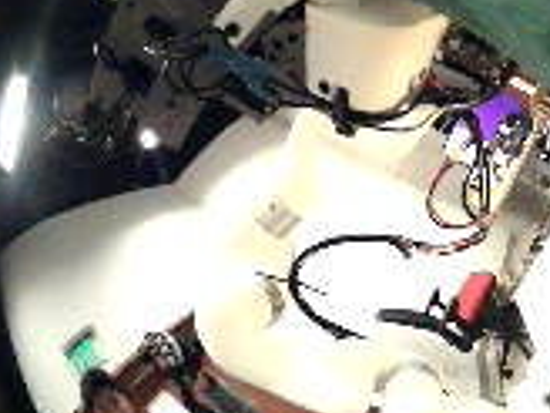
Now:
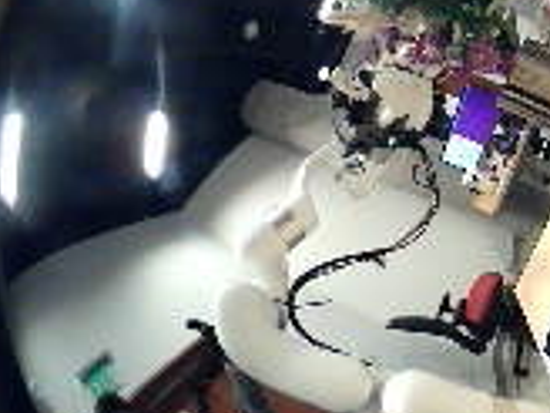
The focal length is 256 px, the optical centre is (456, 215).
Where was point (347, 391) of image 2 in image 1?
[339, 395]
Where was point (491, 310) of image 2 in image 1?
[483, 309]
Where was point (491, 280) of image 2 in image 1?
[484, 279]
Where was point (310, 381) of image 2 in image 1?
[305, 384]
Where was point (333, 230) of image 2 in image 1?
[327, 216]
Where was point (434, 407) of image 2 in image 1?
out of view
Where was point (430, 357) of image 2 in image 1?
[417, 352]
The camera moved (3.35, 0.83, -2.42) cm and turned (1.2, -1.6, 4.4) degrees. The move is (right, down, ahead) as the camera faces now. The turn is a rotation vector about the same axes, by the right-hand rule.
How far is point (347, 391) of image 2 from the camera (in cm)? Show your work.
Same point in image 1: (339, 395)
Lens distortion: too large to triangulate
Depth ~ 31.0 cm
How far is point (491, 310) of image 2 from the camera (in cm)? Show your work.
Same point in image 1: (483, 309)
Lens distortion: small
Without the rotation = (483, 309) rotated by (-1.2, 1.6, -4.4) degrees = (498, 313)
Shift in x = 498 - 491 = 7 px, too small to triangulate
Depth ~ 172.4 cm
